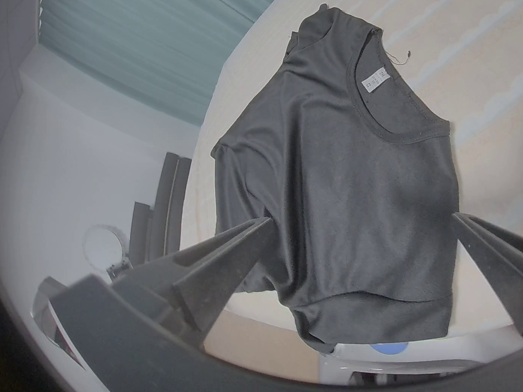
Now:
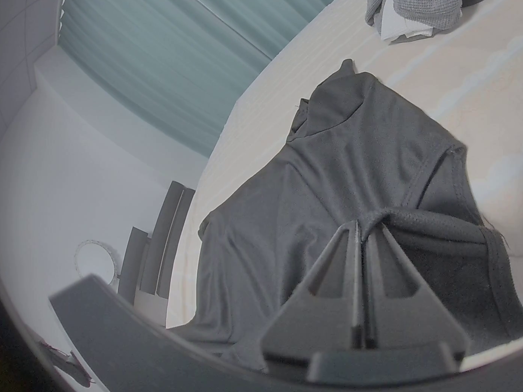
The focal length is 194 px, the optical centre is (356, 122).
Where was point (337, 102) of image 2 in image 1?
[317, 27]
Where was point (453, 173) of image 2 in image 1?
[374, 40]
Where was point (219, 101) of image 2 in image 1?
[206, 68]
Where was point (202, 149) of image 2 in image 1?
[193, 118]
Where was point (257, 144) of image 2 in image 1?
[258, 77]
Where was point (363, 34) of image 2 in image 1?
out of view
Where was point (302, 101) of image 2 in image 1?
[293, 33]
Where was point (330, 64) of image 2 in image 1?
[311, 11]
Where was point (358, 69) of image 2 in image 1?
[329, 7]
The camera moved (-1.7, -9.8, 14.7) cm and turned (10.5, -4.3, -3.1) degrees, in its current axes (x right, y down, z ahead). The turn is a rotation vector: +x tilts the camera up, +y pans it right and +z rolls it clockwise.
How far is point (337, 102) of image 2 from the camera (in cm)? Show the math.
Match in image 1: (317, 27)
Lens distortion: too large to triangulate
Depth by eye ≈ 23.9 cm
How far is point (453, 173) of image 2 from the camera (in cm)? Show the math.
Match in image 1: (374, 40)
Lens distortion: too large to triangulate
Depth by eye ≈ 12.1 cm
